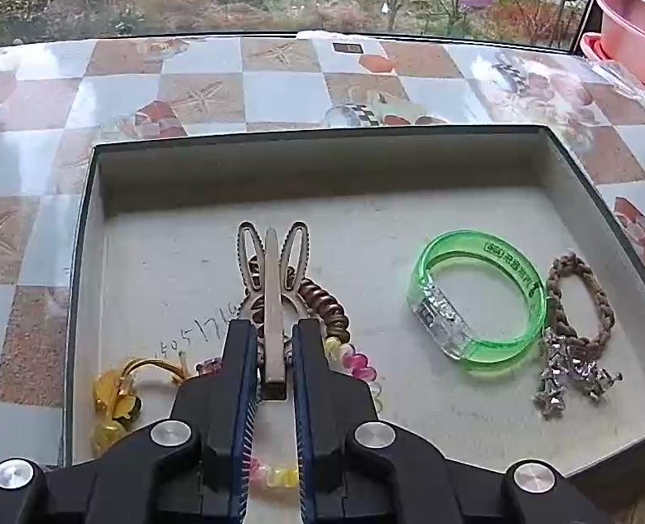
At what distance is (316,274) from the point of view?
259 mm

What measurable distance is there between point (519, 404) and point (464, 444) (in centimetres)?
3.6

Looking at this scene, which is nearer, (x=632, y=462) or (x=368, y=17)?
(x=632, y=462)

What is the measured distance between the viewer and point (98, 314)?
0.226 meters

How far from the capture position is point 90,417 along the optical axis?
18.8cm

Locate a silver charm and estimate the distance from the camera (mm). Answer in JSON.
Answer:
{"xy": [570, 371], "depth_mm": 237}

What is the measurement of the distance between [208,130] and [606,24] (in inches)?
45.74

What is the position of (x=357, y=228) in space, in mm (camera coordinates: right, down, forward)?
(19, -18, 282)

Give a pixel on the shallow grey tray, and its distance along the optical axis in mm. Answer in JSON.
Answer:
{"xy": [321, 143], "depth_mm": 282}

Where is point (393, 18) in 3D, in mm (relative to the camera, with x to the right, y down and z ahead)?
(190, -606, 1177)

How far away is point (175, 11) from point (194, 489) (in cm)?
121.0

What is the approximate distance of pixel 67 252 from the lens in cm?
24.8

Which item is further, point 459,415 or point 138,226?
point 138,226

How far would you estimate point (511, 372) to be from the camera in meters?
0.238

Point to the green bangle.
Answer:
(478, 300)

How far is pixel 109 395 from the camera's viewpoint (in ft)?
0.649

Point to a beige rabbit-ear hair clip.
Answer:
[271, 276]

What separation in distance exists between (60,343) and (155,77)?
8.99 inches

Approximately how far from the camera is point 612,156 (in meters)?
0.364

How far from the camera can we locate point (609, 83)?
435 millimetres

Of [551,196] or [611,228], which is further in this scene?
[551,196]
